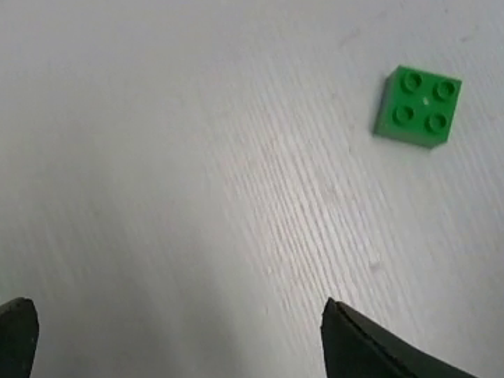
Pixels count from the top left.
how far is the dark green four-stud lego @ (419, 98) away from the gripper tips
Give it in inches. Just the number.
7
